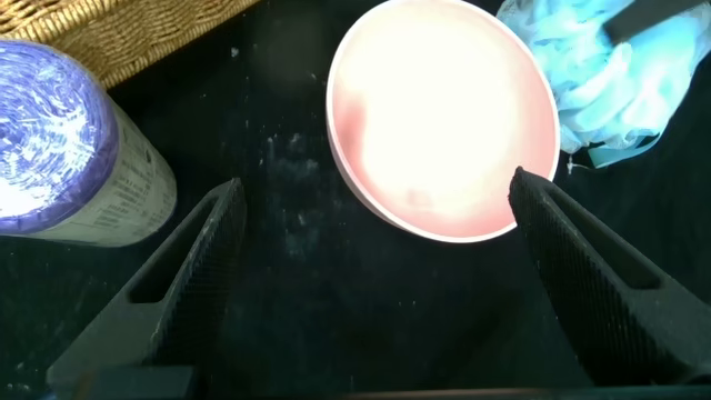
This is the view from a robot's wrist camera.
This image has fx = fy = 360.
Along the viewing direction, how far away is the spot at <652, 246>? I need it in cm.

32.5 centimeters

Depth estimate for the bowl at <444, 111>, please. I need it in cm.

26.6 centimeters

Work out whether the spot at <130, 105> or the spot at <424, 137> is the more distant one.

The spot at <424, 137>

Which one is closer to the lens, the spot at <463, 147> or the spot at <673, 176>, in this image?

The spot at <463, 147>

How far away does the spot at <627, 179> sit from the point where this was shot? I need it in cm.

32.9 centimeters

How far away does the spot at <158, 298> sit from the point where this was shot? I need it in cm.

7.8 centimeters

